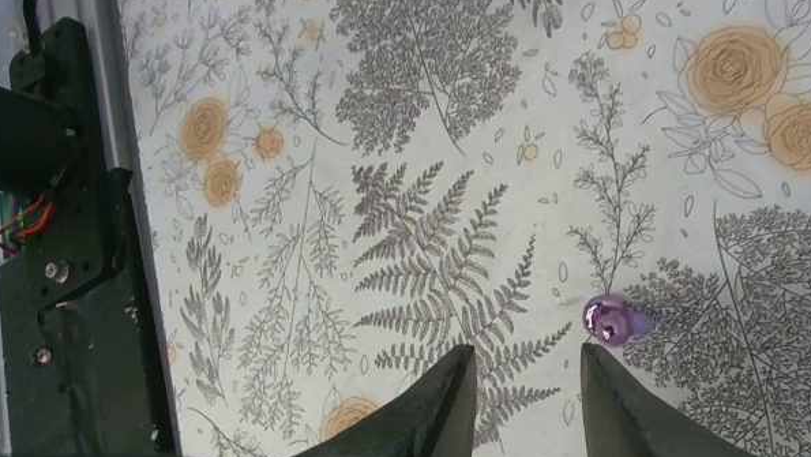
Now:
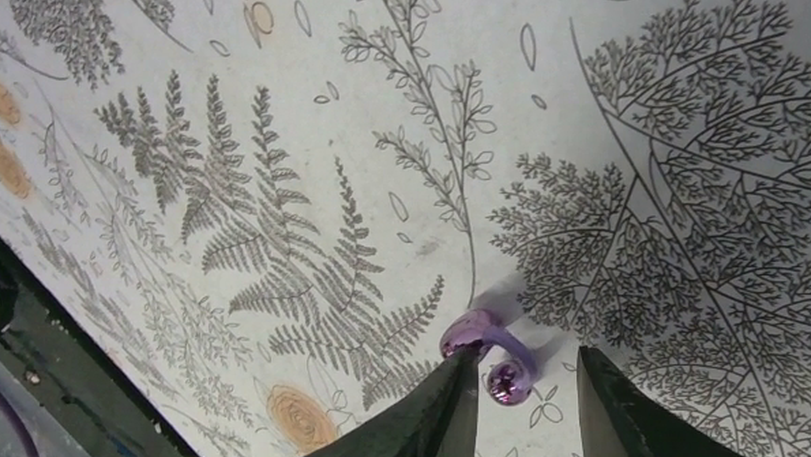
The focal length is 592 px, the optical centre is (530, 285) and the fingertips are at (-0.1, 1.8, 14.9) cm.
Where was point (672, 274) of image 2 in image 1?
[732, 342]
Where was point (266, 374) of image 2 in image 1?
[350, 385]
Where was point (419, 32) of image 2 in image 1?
[628, 183]
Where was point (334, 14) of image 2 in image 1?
[580, 162]
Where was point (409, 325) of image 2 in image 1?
[524, 355]
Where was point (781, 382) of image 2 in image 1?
[783, 424]
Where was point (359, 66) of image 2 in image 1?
[580, 190]
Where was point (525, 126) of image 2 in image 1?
[671, 243]
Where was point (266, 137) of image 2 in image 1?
[487, 211]
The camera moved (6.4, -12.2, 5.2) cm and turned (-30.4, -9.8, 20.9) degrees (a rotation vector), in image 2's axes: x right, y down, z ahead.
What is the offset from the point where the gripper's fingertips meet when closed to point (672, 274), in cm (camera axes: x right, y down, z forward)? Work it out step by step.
Match in image 1: (732, 342)
Lens distortion: small
Without the rotation = (732, 342) rotated by (30.4, 9.8, -20.9) degrees = (835, -114)
Disparity in y = -114 - 274 = -388 px
Pixels from centre = -114 - 285 = -399 px
Depth = (focal length * move down - pixels from centre * move ahead) / disparity = (592 * (-12.2) - (-399) * 5.2) / (-388) = (-7222.4 - (-2074.8)) / (-388) = -5147.6 / (-388) = 13.3 cm
Right of the camera = (x - centre x) * depth / focal length = (672 - 530) * 13.3 / 592 = 3.2 cm
Down from the camera = (y - centre y) * depth / focal length = (274 - 285) * 13.3 / 592 = -0.2 cm
Offset = (right, down, depth) - fingertips = (3.2, -0.2, 13.3) - (-0.1, 1.8, 14.9) = (3.3, -2.0, -1.6) cm
Between the fingers? no
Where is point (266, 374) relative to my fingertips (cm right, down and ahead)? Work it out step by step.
Match in image 1: (350, 385)
Lens distortion: small
Without the rotation = (350, 385) rotated by (30.4, 9.8, -20.9) degrees = (441, 110)
Disparity in y = 110 - 374 = -264 px
Pixels from centre = 110 - 285 = -175 px
Depth = (focal length * move down - pixels from centre * move ahead) / disparity = (592 * (-12.2) - (-175) * 5.2) / (-264) = (-7222.4 - (-910)) / (-264) = -6312.4 / (-264) = 23.9 cm
Right of the camera = (x - centre x) * depth / focal length = (266 - 530) * 23.9 / 592 = -10.7 cm
Down from the camera = (y - centre y) * depth / focal length = (374 - 285) * 23.9 / 592 = 3.6 cm
Offset = (right, down, depth) - fingertips = (-10.7, 3.6, 23.9) - (-0.1, 1.8, 14.9) = (-10.6, 1.8, 9.0) cm
Between the fingers? no
